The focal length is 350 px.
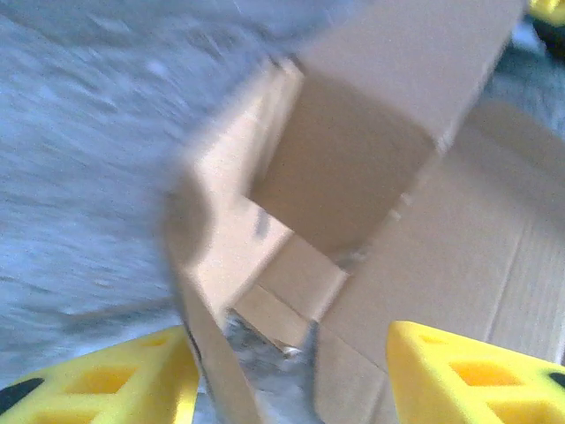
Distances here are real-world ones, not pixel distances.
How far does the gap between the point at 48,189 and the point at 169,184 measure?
78mm

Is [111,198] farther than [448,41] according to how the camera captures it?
Yes

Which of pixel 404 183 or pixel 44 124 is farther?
pixel 44 124

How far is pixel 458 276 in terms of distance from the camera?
26.1 cm

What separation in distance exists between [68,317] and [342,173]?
18.4 cm

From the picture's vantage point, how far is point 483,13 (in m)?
0.124

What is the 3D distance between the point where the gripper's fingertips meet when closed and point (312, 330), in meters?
0.134

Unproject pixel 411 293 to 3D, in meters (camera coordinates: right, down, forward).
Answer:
(0.089, 0.058, 0.246)

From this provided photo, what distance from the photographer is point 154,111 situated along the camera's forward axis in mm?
282

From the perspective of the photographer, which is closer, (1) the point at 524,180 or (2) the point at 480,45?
(2) the point at 480,45

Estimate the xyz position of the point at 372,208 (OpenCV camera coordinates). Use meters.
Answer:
(0.025, -0.001, 0.101)

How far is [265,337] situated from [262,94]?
0.529 feet

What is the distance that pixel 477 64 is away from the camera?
106mm

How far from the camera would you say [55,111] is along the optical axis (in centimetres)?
26.3

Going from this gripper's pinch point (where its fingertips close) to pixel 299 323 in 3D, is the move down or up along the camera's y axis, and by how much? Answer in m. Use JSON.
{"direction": "down", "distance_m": 0.036}

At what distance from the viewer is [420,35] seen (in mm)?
110

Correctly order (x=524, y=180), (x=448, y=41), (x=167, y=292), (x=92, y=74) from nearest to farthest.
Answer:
(x=448, y=41), (x=167, y=292), (x=92, y=74), (x=524, y=180)

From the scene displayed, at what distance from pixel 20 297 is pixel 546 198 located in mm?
422

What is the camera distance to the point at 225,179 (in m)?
0.103

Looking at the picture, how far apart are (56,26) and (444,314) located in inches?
15.85

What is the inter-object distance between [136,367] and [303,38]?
0.376m

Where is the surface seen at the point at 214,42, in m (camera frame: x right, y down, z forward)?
(-0.071, -0.167, 0.339)

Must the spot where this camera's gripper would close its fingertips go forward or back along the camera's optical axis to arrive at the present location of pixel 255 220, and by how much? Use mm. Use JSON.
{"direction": "forward", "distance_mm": 59}

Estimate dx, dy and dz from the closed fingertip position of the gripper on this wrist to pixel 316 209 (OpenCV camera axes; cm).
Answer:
(0.8, -3.6, 1.8)

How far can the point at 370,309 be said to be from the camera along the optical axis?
0.769ft

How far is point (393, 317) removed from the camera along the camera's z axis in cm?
23.4

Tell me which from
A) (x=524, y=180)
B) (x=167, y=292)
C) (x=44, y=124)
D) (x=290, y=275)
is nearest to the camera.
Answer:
(x=167, y=292)
